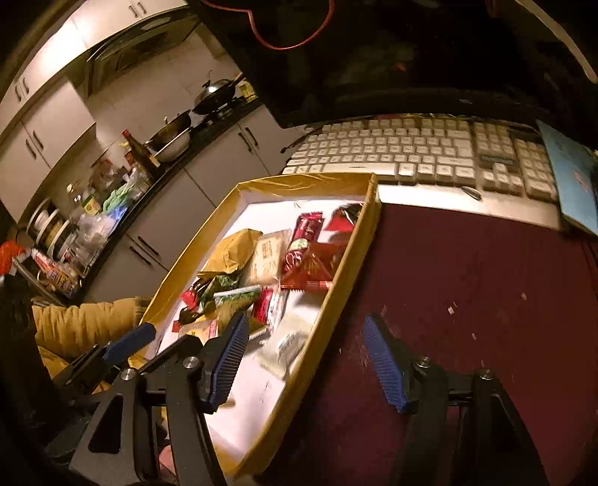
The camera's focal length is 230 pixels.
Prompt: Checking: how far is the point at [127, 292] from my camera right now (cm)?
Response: Approx. 75.9 cm.

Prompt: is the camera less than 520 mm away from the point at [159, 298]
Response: Yes.

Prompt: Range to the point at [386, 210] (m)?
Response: Approx. 0.247 m.

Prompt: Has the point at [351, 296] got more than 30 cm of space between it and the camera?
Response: No.

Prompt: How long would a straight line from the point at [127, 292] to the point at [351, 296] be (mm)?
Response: Approx. 977 mm.

